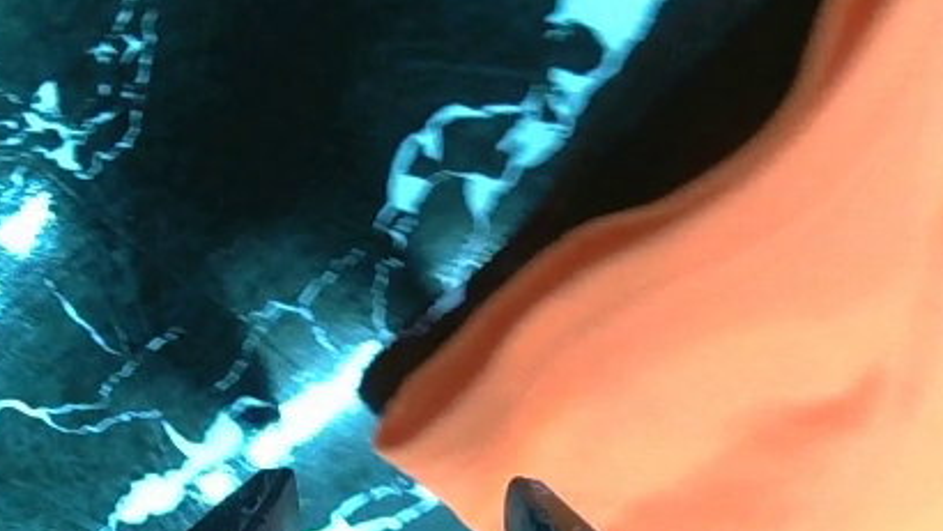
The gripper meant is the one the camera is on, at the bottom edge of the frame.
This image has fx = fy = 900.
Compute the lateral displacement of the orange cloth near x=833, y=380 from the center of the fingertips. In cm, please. 8.3 centimetres to the right
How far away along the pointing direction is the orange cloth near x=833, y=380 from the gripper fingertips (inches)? Approx. 1.2 inches
